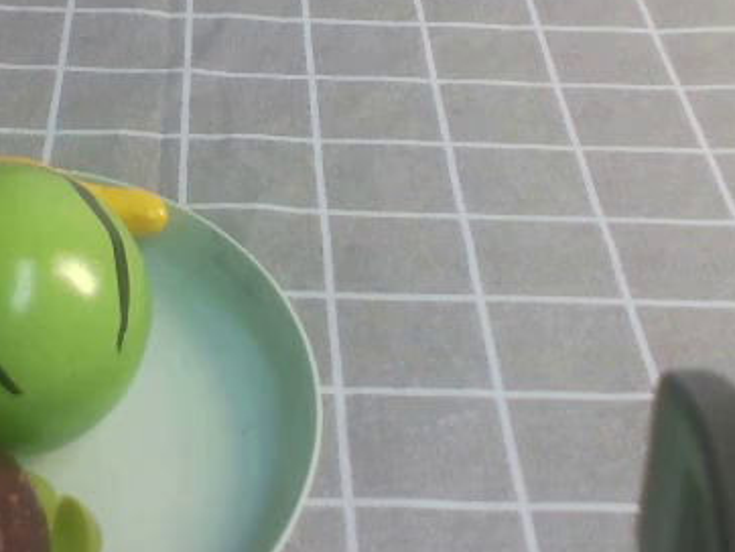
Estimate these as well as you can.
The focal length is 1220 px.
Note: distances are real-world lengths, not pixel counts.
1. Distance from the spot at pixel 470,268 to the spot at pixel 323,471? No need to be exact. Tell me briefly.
About 92 mm, straight-line.
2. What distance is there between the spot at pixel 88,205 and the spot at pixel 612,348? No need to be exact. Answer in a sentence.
I'd say 162 mm.
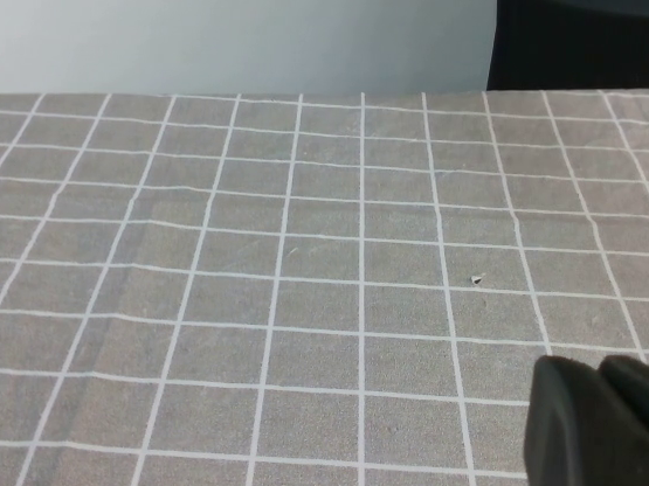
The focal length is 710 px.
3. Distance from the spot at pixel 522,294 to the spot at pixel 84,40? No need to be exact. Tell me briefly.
About 443 mm, straight-line.
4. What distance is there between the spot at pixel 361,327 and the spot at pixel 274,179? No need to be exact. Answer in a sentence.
I'd say 146 mm.
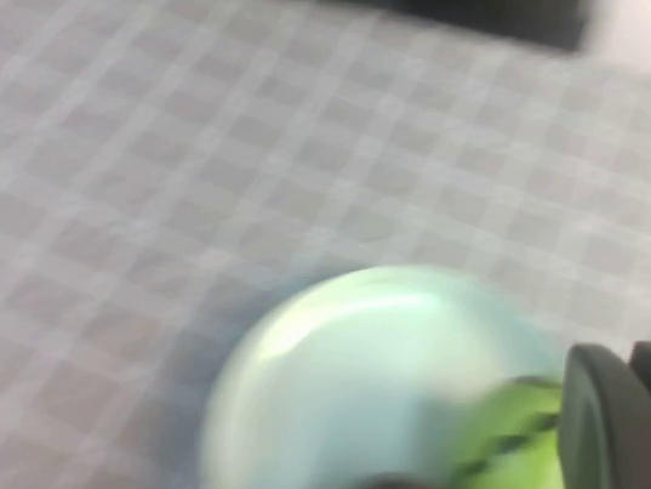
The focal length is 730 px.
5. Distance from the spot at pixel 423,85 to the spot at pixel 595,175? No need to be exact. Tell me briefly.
About 133 mm, straight-line.
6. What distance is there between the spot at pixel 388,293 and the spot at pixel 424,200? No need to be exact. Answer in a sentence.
I'd say 91 mm.
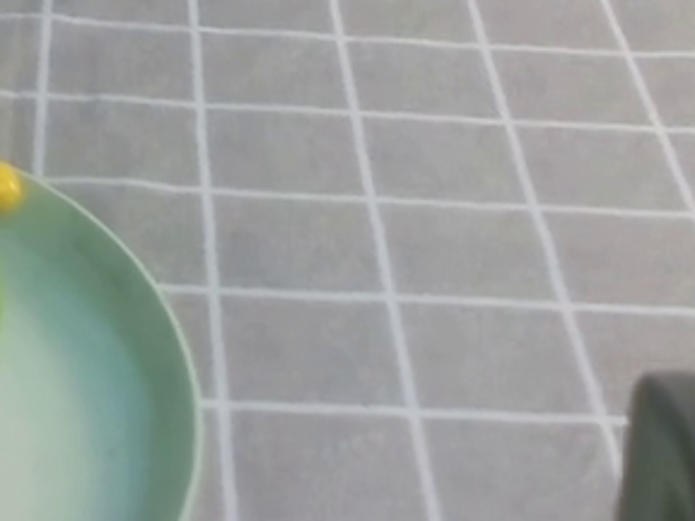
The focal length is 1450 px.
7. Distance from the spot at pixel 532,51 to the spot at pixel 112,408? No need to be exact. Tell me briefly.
About 198 mm, straight-line.
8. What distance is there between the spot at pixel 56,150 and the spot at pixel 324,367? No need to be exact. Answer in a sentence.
I'd say 101 mm.
